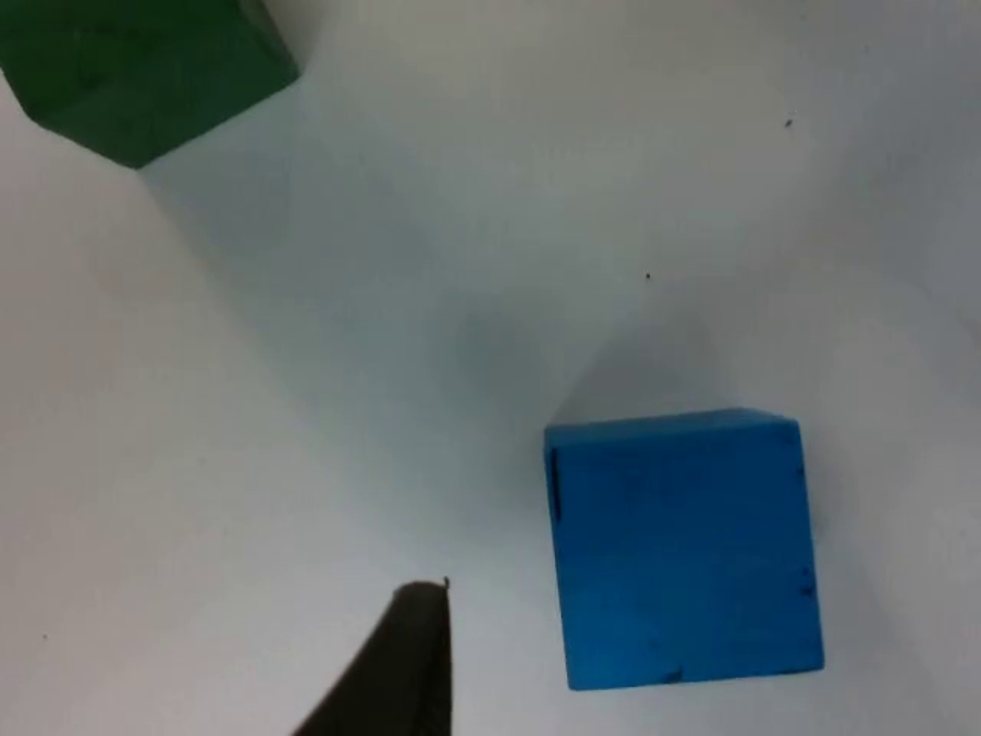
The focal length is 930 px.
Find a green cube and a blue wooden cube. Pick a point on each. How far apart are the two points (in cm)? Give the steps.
Green cube: at (127, 77), depth ≈ 18.8 cm
Blue wooden cube: at (682, 520), depth ≈ 18.0 cm
Difference across the image ≈ 14.0 cm
Depth difference = 18.8 - 18.0 = 0.8 cm
Distance = sqrt(difference across the image^2 + depth difference^2) = sqrt(14.0^2 + 0.8^2) = 14.0 cm
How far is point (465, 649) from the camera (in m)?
0.232
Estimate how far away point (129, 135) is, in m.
0.212
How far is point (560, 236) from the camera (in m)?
0.228
